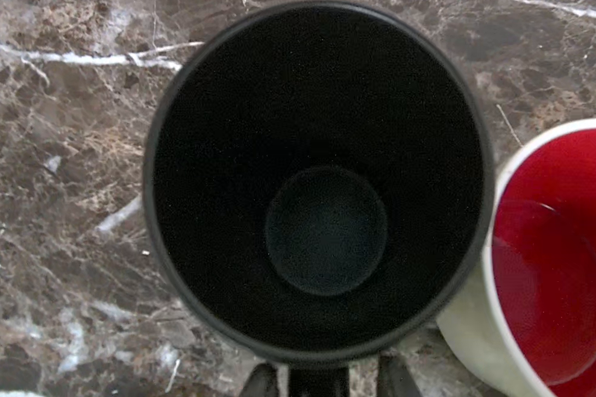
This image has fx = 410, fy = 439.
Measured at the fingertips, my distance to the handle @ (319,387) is 1.0 centimeters.
